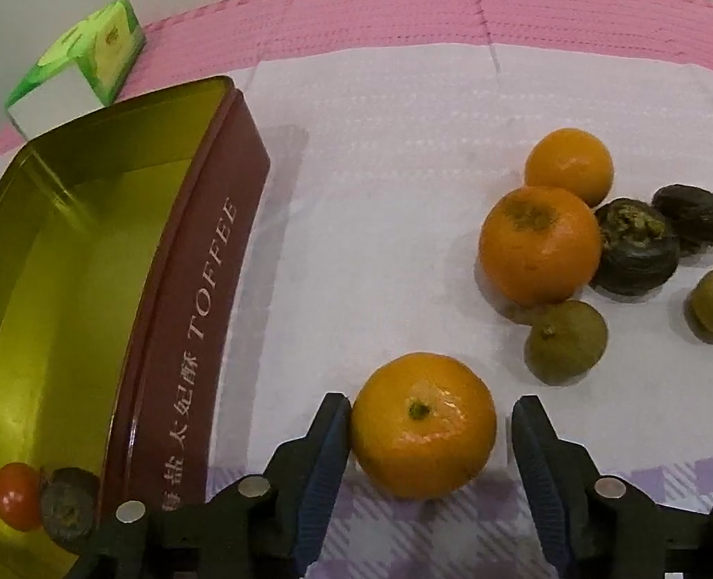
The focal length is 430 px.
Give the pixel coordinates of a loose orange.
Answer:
[424, 427]

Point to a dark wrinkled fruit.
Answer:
(70, 508)

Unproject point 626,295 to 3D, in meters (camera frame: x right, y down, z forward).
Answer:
(0.101, 0.002, 0.139)

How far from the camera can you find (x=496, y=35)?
0.240 meters

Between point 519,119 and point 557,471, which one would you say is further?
point 519,119

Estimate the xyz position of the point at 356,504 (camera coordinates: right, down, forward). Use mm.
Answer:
(-2, 68, 124)

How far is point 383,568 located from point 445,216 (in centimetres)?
13.5

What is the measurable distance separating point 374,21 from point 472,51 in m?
0.089

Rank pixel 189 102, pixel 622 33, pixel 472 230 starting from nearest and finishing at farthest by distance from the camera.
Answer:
pixel 472 230 < pixel 189 102 < pixel 622 33

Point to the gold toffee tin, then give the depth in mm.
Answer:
(178,267), 135 mm

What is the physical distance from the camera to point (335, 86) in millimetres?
235

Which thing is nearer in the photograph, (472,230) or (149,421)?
(149,421)

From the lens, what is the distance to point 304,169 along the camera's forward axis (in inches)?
7.99

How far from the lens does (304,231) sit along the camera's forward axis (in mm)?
183

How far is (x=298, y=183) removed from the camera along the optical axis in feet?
0.653

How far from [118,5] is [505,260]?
0.428m

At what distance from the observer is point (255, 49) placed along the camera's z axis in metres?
0.284

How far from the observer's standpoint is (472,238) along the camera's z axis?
0.165 m

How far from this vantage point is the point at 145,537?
0.211 feet

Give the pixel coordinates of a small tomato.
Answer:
(14, 494)

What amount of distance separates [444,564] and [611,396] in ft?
0.258
